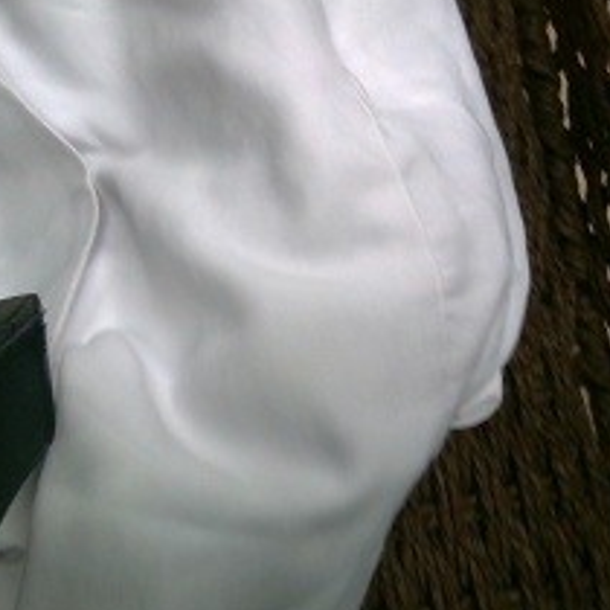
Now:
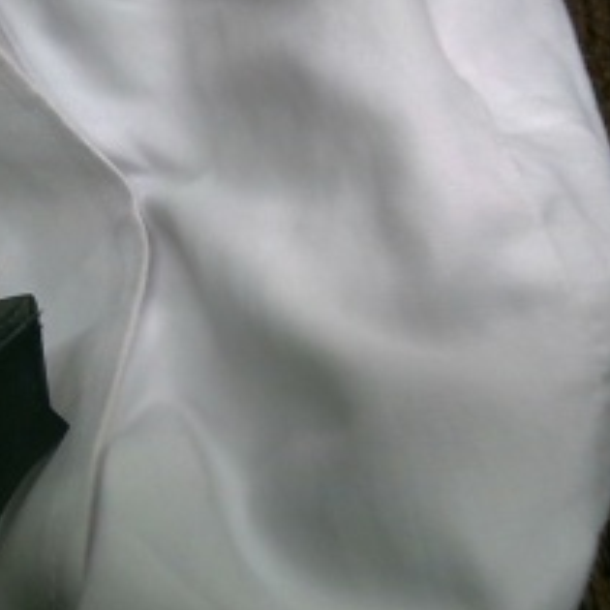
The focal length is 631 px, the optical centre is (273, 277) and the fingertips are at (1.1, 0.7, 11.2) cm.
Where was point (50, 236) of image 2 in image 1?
[20, 206]
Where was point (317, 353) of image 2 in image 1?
[224, 279]
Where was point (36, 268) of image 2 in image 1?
[9, 233]
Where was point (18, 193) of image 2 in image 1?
out of view
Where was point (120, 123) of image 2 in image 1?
[75, 110]
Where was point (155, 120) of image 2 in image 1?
[103, 107]
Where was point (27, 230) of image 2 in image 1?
[1, 202]
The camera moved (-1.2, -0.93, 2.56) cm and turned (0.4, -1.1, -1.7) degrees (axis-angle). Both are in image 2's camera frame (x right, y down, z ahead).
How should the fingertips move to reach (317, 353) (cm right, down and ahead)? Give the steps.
In image 1: (224, 279)
Lens distortion: small
With the camera's turn undone = (224, 279) rotated by (-0.4, 1.1, 1.7) degrees = (236, 282)
Shift in x = 236 − 317 = -81 px
Pixels from centre = 236 − 273 = -37 px
Depth = (focal length × move right − pixels from centre × move ahead) / shift = (631 × (-1.2) − (-37) × 2.56) / (-81) = (-757.2 − (-94.72)) / (-81) = -662.48 / (-81) = 8.2 cm
Right of the camera = (x − centre x) × depth / focal length = (317 − 273) × 8.2 / 631 = 0.6 cm
Down from the camera = (y − centre y) × depth / focal length = (353 − 277) × 8.2 / 631 = 1.0 cm
Offset = (right, down, depth) − fingertips = (0.6, 1.0, 8.2) − (1.1, 0.7, 11.2) = (-0.5, 0.3, -3.0) cm
Between the fingers? maybe
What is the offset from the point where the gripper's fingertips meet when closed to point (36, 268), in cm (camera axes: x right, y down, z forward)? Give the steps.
In image 1: (9, 233)
Lens distortion: small
With the camera's turn undone = (9, 233) rotated by (-0.4, 1.1, 1.7) degrees = (25, 230)
Shift in y = 230 − 268 = -38 px
Pixels from centre = 230 − 277 = -47 px
Depth = (focal length × move down − pixels from centre × move ahead) / shift = (631 × (-0.93) − (-47) × 2.56) / (-38) = (-586.83 − (-120.32)) / (-38) = -466.51 / (-38) = 12.3 cm
Right of the camera = (x − centre x) × depth / focal length = (36 − 273) × 12.3 / 631 = -4.6 cm
Down from the camera = (y − centre y) × depth / focal length = (268 − 277) × 12.3 / 631 = -0.2 cm
Offset = (right, down, depth) − fingertips = (-4.6, -0.2, 12.3) − (1.1, 0.7, 11.2) = (-5.7, -0.9, 1.1) cm
Between the fingers? no
